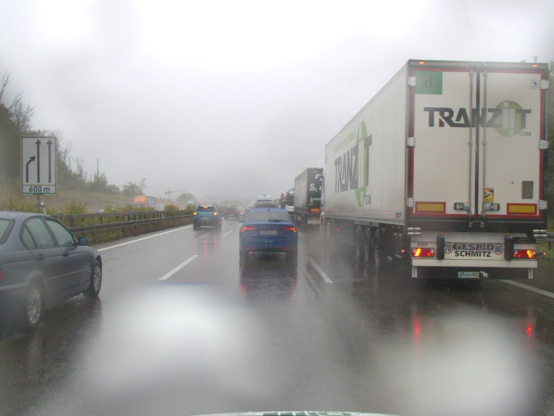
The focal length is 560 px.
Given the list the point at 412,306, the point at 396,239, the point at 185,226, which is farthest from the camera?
the point at 185,226

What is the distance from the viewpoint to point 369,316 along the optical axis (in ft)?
33.0

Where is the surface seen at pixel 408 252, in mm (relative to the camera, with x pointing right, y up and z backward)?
(2376, -761, -10072)

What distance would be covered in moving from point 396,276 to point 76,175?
14467mm

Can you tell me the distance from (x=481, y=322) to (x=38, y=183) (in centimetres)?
1721

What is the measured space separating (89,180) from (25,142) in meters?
2.52

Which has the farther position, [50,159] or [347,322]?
[50,159]

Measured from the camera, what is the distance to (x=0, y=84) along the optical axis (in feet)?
64.3

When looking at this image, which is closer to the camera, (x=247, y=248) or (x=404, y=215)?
(x=404, y=215)

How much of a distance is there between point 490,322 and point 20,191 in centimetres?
1760

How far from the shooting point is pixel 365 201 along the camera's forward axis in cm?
1013

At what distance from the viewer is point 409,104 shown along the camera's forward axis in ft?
32.8

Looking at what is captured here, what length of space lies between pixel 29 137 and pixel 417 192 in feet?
50.7

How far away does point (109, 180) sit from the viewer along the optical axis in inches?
830

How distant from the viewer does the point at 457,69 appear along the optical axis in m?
10.0

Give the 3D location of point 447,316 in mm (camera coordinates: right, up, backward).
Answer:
(2375, -1444, -7807)

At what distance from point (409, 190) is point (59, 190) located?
14593 millimetres

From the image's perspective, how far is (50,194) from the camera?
20.4m

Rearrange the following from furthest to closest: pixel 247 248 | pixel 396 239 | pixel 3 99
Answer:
pixel 3 99 → pixel 247 248 → pixel 396 239

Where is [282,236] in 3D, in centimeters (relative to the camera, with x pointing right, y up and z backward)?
(15, -78, -1578)

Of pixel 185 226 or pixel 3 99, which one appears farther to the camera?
pixel 185 226

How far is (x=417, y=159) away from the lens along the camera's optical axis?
394 inches

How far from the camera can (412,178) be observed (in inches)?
397
